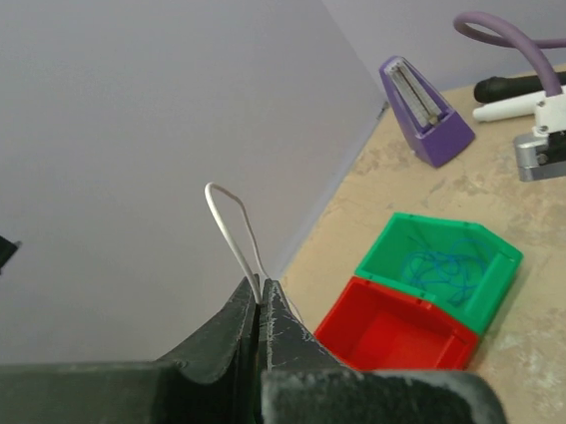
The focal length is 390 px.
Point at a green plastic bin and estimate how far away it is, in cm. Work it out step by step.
Position in the image: (454, 264)
Opposite edges: (381, 232), (506, 292)
Apparent size = sqrt((506 - 381)**2 + (292 - 232)**2) = 139 px
Real size ~ 18.3 cm
Depth = focal length * real size / apparent size = 390 * 18.3 / 139 = 51.3 cm
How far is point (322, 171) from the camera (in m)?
0.92
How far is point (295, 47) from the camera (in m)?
0.86
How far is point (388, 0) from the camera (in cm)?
80.4
